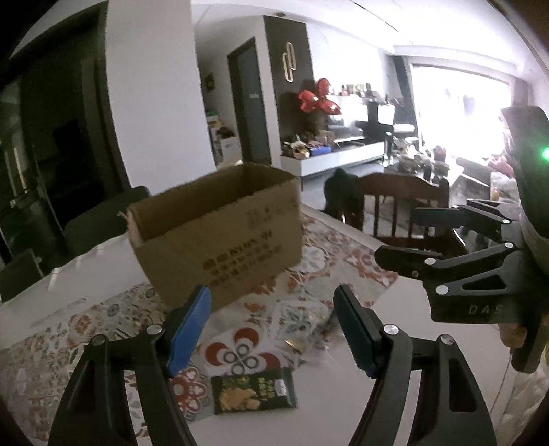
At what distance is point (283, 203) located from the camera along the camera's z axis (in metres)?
0.281

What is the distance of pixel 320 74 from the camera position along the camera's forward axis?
2.268 m

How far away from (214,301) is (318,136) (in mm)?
2731

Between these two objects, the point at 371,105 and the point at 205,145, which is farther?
the point at 371,105

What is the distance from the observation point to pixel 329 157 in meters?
2.446

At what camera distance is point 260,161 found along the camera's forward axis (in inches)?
126.65

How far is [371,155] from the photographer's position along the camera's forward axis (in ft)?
9.732

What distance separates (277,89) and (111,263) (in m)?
2.513

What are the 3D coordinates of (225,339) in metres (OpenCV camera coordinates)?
(-0.062, 0.142, 0.251)

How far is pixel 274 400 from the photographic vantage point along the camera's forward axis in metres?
0.170

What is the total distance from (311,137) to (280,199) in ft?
8.553

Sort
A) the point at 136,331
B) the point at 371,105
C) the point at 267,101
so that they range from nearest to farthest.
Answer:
the point at 136,331
the point at 267,101
the point at 371,105

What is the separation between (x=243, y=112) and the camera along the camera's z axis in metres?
3.042

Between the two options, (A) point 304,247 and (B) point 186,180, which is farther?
(B) point 186,180

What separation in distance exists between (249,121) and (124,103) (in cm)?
243.0

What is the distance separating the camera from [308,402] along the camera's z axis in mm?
170

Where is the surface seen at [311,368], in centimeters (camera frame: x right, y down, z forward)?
(4.6, 15.6, 20.5)

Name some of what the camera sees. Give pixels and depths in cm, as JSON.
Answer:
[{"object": "patterned floral mat", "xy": [301, 295], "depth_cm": 30.3}]
